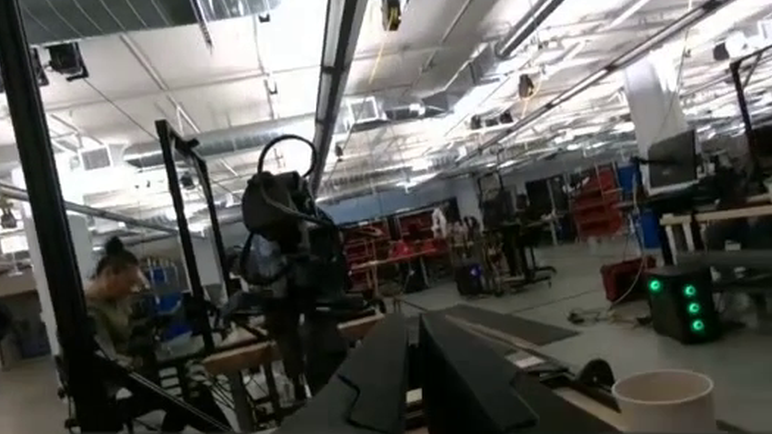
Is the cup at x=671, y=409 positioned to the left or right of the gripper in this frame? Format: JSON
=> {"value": "right"}
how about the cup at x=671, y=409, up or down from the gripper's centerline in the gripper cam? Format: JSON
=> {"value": "down"}
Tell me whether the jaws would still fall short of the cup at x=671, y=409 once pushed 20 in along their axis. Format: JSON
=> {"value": false}
